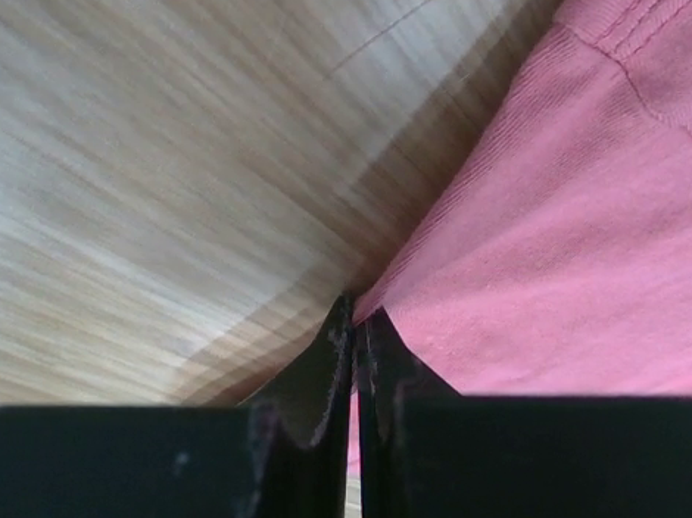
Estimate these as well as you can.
estimated depth of the spot at column 514, row 96 - 110 mm
the spot at column 133, row 41 range from camera - 91 mm
the spot at column 610, row 272 compared to the spot at column 33, row 136, nearer - the spot at column 33, row 136
the spot at column 33, row 136 / the spot at column 133, row 41 distance - 26 mm
the spot at column 243, row 86 range from camera - 100 mm
camera-to-spot at column 149, row 377 distance - 159 mm
the spot at column 564, row 278 depth from viewpoint - 160 mm
